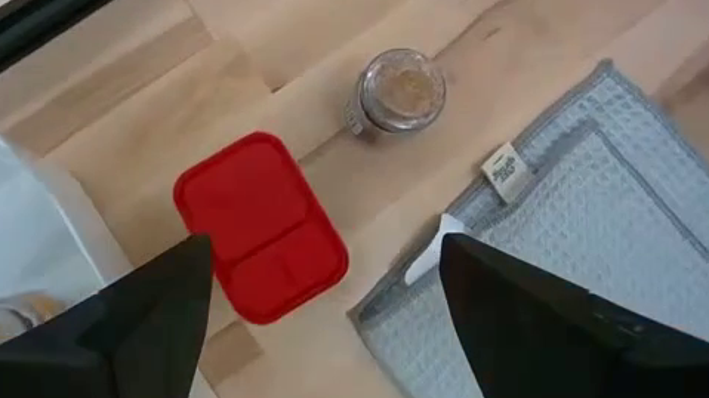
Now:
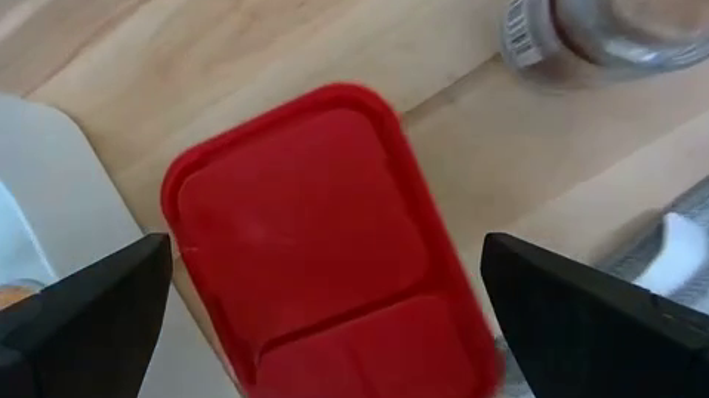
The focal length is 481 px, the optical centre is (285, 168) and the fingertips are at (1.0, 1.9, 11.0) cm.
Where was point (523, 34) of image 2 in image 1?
[352, 116]
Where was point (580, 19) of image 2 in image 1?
[372, 108]
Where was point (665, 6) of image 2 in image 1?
[403, 102]
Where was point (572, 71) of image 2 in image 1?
[377, 135]
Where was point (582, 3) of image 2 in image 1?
[371, 101]
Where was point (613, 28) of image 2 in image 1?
[386, 112]
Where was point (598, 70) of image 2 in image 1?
[387, 133]
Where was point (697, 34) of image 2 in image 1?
[417, 114]
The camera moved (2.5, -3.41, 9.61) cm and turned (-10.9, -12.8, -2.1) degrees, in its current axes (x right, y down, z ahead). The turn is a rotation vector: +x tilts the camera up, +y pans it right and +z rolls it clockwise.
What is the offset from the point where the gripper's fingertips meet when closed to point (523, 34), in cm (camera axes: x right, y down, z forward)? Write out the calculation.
In image 1: (352, 116)
Lens distortion: small
Without the rotation = (352, 116) rotated by (10.9, 12.8, 2.1) degrees = (477, 19)
Disparity in x = 477 - 523 = -46 px
Pixels from centre = 477 - 285 = 192 px
Depth = (focal length * move right - pixels from centre * move ahead) / disparity = (481 * 2.5 - 192 * 9.61) / (-46) = (1202.5 - 1845.12) / (-46) = -642.62 / (-46) = 14.0 cm
Right of the camera = (x - centre x) * depth / focal length = (523 - 285) * 14.0 / 481 = 6.9 cm
Down from the camera = (y - centre y) * depth / focal length = (34 - 168) * 14.0 / 481 = -3.9 cm
From the fingertips = (right, down, depth) - fingertips = (6.9, -3.9, 14.0) - (1.0, 1.9, 11.0) = (5.9, -5.8, 3.0) cm
Between the fingers? no
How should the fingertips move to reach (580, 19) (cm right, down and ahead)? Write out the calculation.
In image 1: (372, 108)
Lens distortion: small
Without the rotation = (372, 108) rotated by (10.9, 12.8, 2.1) degrees = (501, 9)
Disparity in x = 501 - 580 = -79 px
Pixels from centre = 501 - 285 = 216 px
Depth = (focal length * move right - pixels from centre * move ahead) / disparity = (481 * 2.5 - 216 * 9.61) / (-79) = (1202.5 - 2075.76) / (-79) = -873.26 / (-79) = 11.1 cm
Right of the camera = (x - centre x) * depth / focal length = (580 - 285) * 11.1 / 481 = 6.8 cm
Down from the camera = (y - centre y) * depth / focal length = (19 - 168) * 11.1 / 481 = -3.4 cm
From the fingertips = (right, down, depth) - fingertips = (6.8, -3.4, 11.1) - (1.0, 1.9, 11.0) = (5.8, -5.3, 0.1) cm
Between the fingers? no
